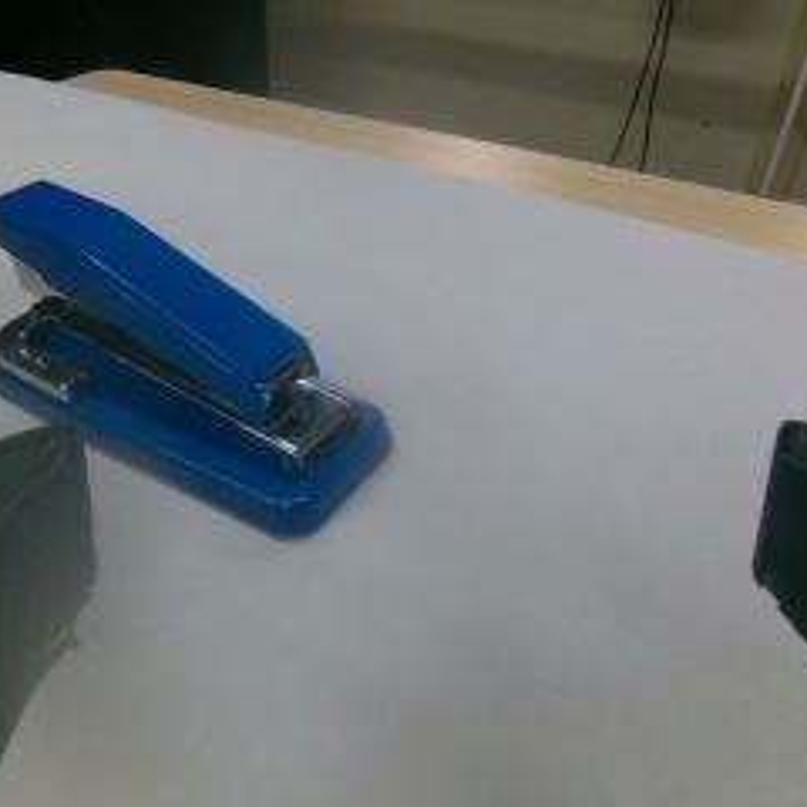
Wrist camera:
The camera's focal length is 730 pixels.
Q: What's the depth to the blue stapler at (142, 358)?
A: 212 millimetres.
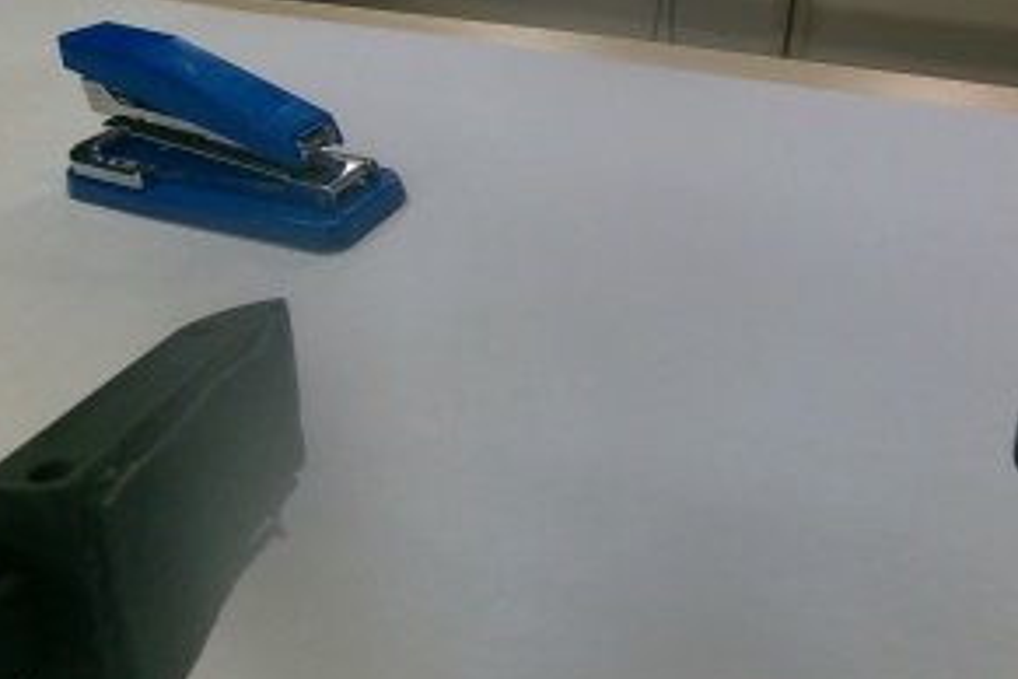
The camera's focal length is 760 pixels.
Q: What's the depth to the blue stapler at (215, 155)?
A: 277 millimetres.
